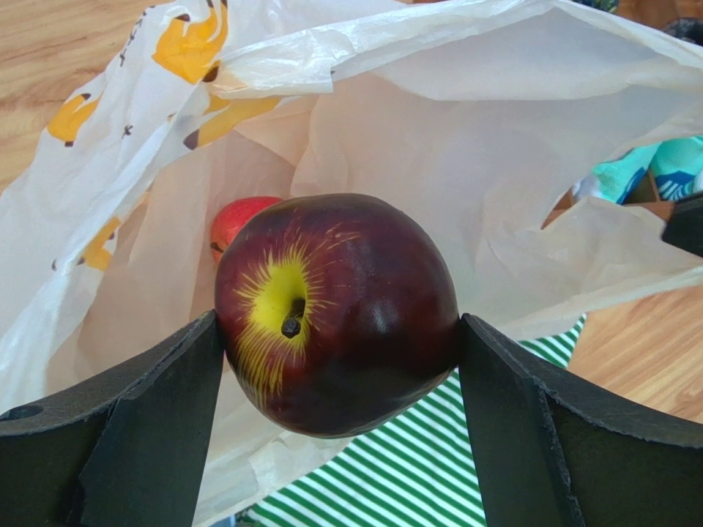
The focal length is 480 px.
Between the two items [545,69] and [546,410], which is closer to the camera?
[546,410]

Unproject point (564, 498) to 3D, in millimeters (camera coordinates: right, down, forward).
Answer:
(35, 38, 77)

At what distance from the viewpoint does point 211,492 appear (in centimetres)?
22.1

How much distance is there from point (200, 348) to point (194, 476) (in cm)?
3.1

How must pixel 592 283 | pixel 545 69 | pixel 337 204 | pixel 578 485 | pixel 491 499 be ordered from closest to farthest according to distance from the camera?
pixel 578 485 → pixel 491 499 → pixel 337 204 → pixel 545 69 → pixel 592 283

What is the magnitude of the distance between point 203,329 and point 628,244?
158 millimetres

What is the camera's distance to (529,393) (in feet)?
0.301

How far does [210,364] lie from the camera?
0.128m

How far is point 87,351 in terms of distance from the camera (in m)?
0.366

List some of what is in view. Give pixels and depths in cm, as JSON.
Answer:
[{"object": "dark purple-brown fruit", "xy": [354, 297], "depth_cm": 12.0}]

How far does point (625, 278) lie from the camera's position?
0.188 metres

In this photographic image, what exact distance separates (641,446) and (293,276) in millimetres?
89

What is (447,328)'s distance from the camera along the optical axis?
5.23 inches

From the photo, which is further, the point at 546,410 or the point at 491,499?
the point at 491,499

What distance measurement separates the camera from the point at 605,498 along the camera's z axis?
0.214ft

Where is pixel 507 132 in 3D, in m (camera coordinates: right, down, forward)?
(0.066, -0.056, 0.203)

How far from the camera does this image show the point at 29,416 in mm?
71

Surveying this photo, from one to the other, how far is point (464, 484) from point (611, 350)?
184 millimetres
